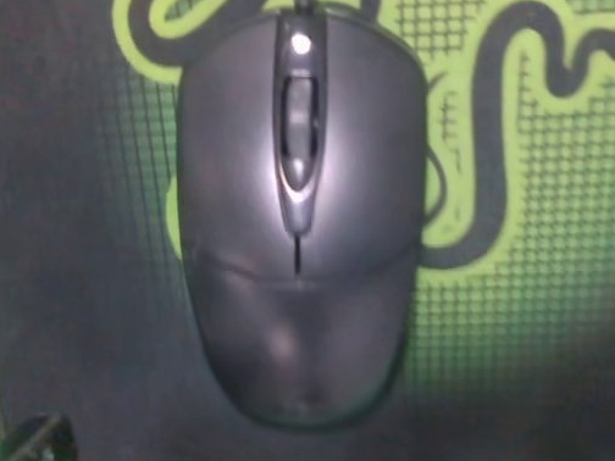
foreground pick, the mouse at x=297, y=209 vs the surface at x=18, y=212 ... the mouse at x=297, y=209
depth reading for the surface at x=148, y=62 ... 187 mm
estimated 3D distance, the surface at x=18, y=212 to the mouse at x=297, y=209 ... 83 mm
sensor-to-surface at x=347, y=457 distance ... 221 mm
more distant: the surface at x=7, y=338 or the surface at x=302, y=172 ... the surface at x=7, y=338
